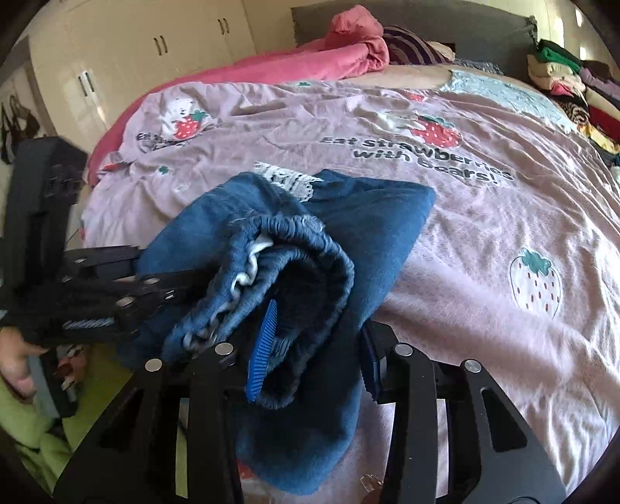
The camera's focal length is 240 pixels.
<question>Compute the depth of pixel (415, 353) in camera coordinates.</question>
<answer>Pixel (415, 353) sits about 7.3 cm away.</answer>
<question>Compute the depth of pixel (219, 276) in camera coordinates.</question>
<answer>Pixel (219, 276) sits about 9.9 cm away.</answer>
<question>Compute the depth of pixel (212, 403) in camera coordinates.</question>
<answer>Pixel (212, 403) sits about 5.1 cm away.</answer>
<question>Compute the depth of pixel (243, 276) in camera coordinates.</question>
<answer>Pixel (243, 276) sits about 10.1 cm away.</answer>
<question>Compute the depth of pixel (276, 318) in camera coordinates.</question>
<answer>Pixel (276, 318) sits about 10.9 cm away.</answer>
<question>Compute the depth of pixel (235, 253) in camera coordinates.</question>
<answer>Pixel (235, 253) sits about 10.0 cm away.</answer>
